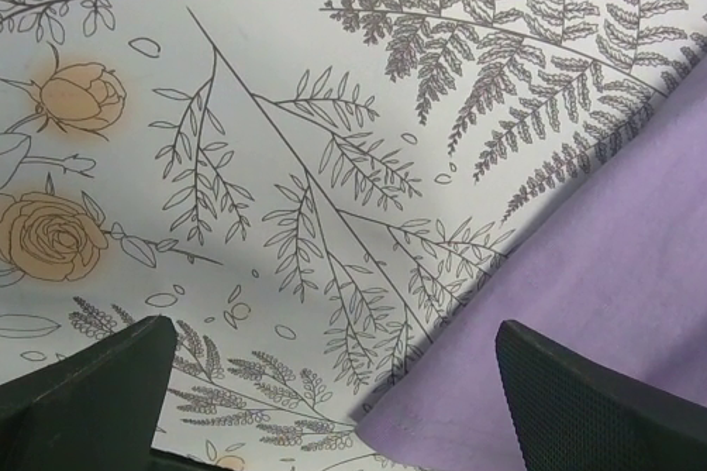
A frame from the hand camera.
Does the lavender cloth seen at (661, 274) lie closer than 7 cm to the tips of the claw?
Answer: No.
